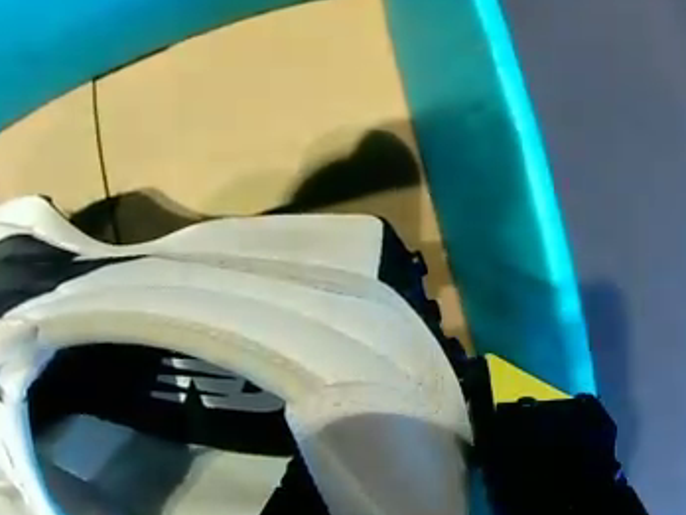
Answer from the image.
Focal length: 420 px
| point (412, 16) distance to camera | 18cm |
| point (194, 216) minus point (412, 44) depth | 6cm |
| lens-to-point (338, 30) distance | 23cm |
| measured depth of point (109, 241) | 25cm |
| point (265, 158) to point (109, 241) straight line | 13cm |
| point (265, 158) observed depth | 25cm |
